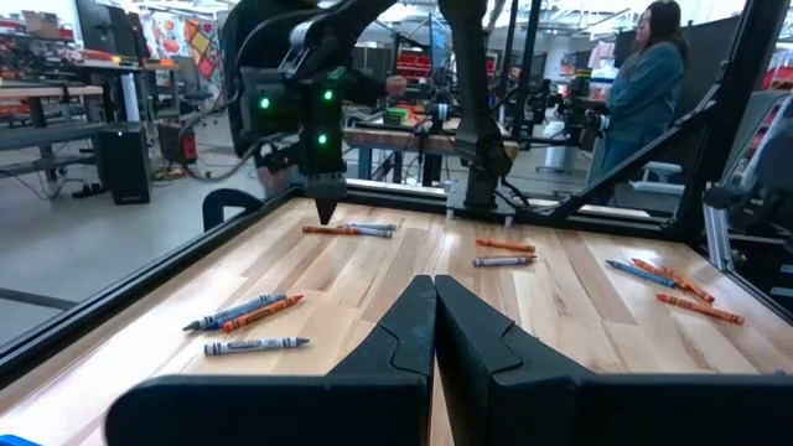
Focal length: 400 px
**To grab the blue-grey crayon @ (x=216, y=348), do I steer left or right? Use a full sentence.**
The lateral correction needed for the blue-grey crayon @ (x=216, y=348) is to the left.

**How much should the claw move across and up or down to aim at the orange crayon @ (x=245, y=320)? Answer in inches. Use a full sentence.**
The alignment correction needed for the orange crayon @ (x=245, y=320) in the tool frame is 6.5 in left and 6.8 in down.

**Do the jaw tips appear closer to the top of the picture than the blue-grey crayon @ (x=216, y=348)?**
Yes.

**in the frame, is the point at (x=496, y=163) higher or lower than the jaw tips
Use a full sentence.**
The point at (x=496, y=163) is higher in the frame.

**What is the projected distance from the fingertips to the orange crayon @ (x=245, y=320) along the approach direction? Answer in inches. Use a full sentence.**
The gripper's remaining advance to be level with the orange crayon @ (x=245, y=320) is 9.9 in.

